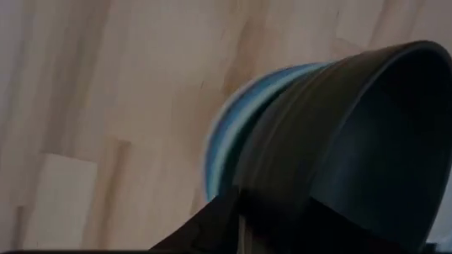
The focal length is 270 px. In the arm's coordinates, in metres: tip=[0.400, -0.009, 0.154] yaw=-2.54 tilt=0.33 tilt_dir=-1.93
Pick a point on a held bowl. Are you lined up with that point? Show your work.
Held bowl: pixel (365, 144)
Where the gripper would land: (205, 147)
Error right in the image ≈ 0.070 m
Error up in the image ≈ 0.017 m
Image right, in the arm's axes = (cos(yaw), sin(yaw)) = (cos(-2.54), sin(-2.54)) = (-0.824, -0.566)
Image up, in the arm's axes = (-sin(yaw), cos(yaw)) = (0.566, -0.824)
Move = error right * image right + error up * image up = 0.070 * (-0.824, -0.566) + 0.017 * (0.566, -0.824) = (-0.048, -0.054) m
Goal = tip + move = (0.400, -0.009) + (-0.048, -0.054) = (0.352, -0.063) m
Length of the move = sqrt((-0.048)^2 + (-0.054)^2) = 0.072 m
Lined up (within 0.02 m)? 0.072 >= 0.02, so no
